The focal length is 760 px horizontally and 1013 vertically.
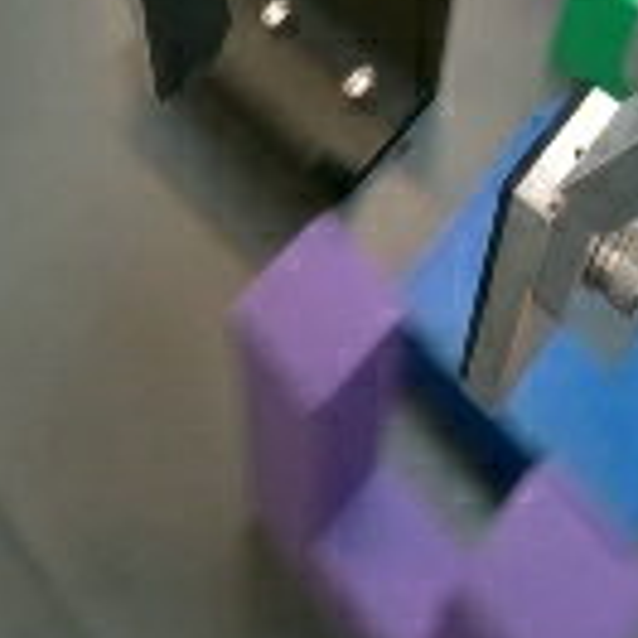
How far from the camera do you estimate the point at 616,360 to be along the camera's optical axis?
292 millimetres

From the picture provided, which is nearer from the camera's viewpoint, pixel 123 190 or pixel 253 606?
pixel 253 606

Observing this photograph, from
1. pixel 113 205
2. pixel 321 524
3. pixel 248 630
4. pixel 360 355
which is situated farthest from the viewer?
pixel 113 205

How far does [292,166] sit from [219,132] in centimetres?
3.6

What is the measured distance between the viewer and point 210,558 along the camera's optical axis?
0.258 metres

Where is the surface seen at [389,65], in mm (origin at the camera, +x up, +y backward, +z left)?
(86, -347, -31)

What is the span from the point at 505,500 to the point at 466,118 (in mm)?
137

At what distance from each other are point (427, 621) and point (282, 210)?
0.499 feet

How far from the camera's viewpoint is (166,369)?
0.288 metres

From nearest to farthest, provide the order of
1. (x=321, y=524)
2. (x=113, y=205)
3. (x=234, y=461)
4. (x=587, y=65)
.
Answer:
(x=321, y=524), (x=234, y=461), (x=113, y=205), (x=587, y=65)

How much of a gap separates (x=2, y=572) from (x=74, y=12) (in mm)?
220

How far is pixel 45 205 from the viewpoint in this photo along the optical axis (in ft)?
1.046

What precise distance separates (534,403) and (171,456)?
128 mm

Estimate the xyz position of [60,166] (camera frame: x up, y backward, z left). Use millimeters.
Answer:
(50, -328, 114)

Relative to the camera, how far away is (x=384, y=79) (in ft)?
1.126

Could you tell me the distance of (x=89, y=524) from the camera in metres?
0.262

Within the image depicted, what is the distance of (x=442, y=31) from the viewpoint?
0.322m

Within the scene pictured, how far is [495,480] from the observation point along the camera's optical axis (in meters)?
0.271

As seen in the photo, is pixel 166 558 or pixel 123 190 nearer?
pixel 166 558

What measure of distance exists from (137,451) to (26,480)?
4.1cm

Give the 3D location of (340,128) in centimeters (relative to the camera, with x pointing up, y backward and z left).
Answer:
(6.2, -33.1, -0.9)

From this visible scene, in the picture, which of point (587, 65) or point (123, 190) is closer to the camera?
point (123, 190)

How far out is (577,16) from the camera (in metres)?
0.337
